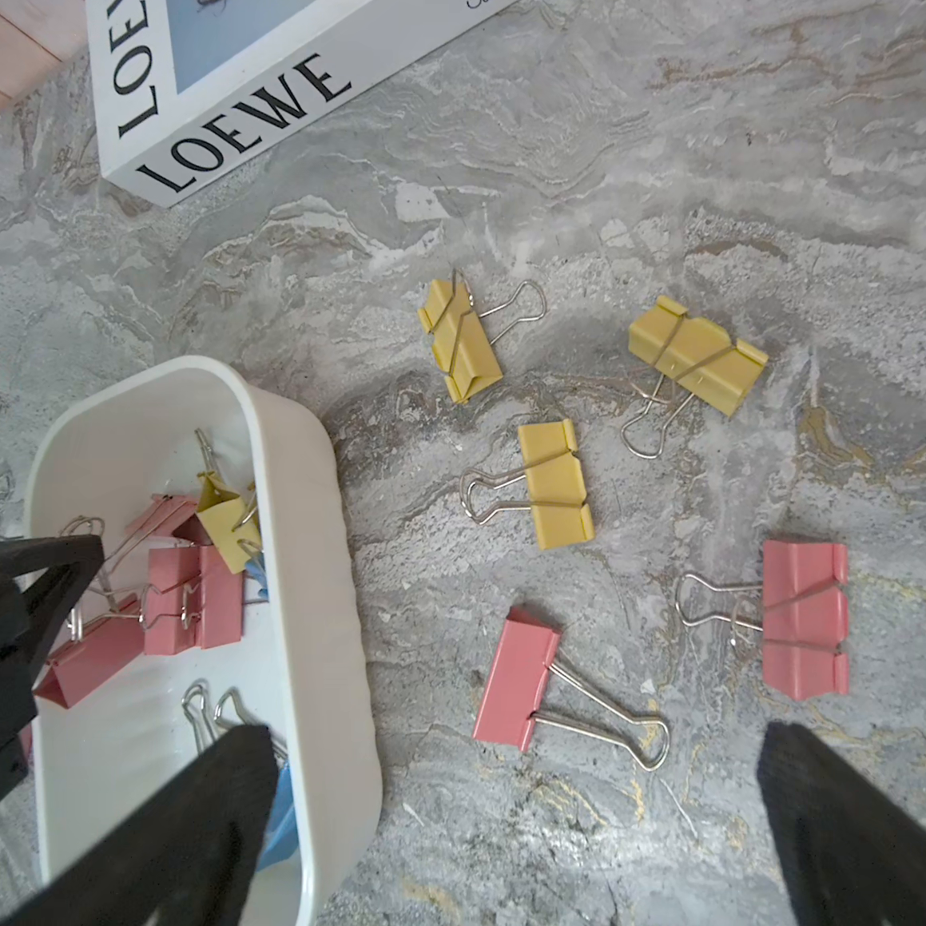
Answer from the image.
Q: To pass between the yellow clip @ (682,344) and the glossy pink binder clip @ (512,710) without going around either, which side of the glossy pink binder clip @ (512,710) should the fingers skim past, right or left?
A: Right.
Q: Would it be wrong to deny that the yellow clip @ (682,344) is to the left of the glossy pink binder clip @ (512,710), from the camera's perspective?
A: No.
